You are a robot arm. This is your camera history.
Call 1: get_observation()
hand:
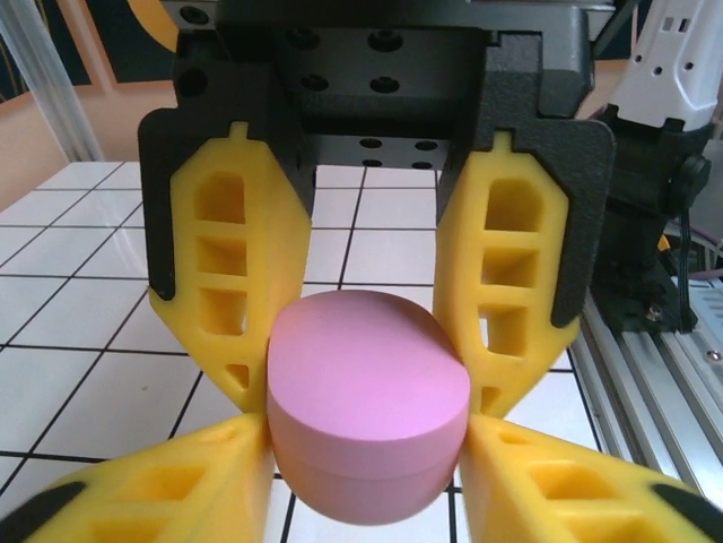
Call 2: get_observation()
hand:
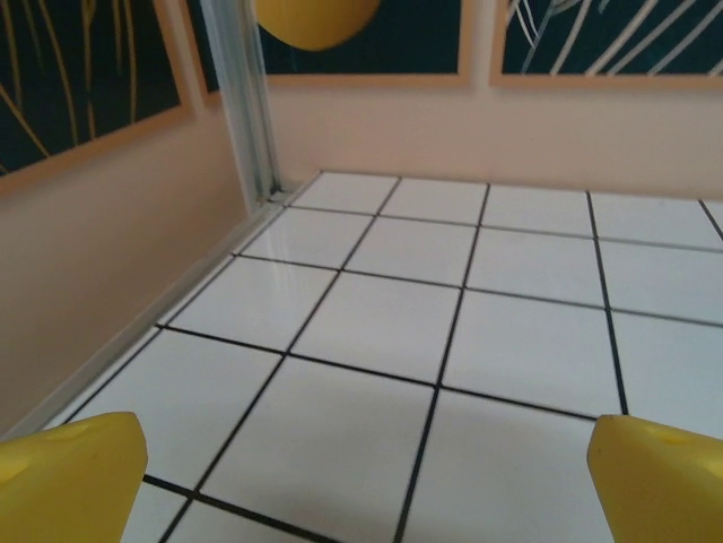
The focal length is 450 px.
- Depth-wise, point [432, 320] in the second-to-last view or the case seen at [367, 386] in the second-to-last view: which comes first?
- the case seen at [367, 386] in the second-to-last view
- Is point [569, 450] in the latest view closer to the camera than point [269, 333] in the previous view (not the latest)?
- no
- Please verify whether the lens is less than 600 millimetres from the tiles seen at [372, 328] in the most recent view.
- yes
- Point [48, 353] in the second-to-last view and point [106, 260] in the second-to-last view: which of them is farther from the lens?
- point [106, 260] in the second-to-last view
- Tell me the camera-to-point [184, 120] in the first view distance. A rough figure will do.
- 86 millimetres
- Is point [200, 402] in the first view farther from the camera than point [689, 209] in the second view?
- no
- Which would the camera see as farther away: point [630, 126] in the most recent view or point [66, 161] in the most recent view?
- point [630, 126] in the most recent view
